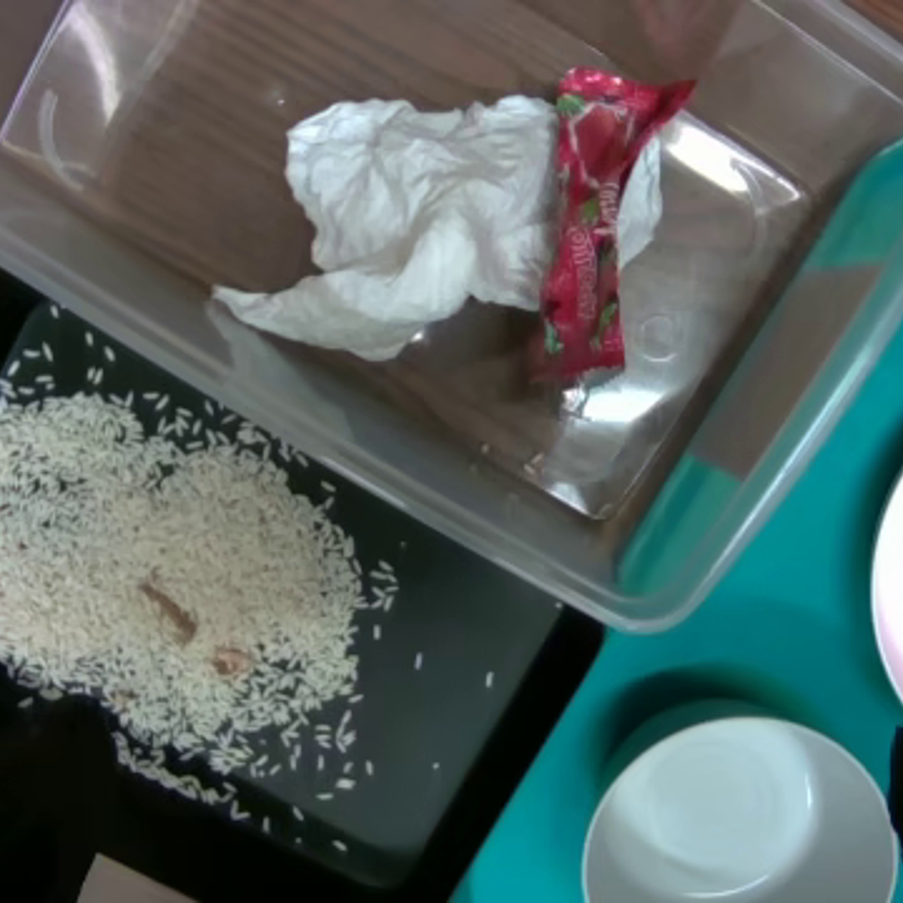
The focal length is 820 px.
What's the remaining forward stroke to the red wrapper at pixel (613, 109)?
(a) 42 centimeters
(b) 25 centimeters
b
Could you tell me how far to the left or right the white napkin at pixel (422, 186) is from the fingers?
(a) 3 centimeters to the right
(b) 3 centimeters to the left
b
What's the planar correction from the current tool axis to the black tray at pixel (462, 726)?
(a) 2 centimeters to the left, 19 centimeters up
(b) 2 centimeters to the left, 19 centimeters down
b
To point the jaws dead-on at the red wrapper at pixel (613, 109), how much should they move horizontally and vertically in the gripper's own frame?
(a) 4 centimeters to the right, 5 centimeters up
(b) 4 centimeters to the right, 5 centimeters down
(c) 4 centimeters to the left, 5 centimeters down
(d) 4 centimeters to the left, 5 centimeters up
a
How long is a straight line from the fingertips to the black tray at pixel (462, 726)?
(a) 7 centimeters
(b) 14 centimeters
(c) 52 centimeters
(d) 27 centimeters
d
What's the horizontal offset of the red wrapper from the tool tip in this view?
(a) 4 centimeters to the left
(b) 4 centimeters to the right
b
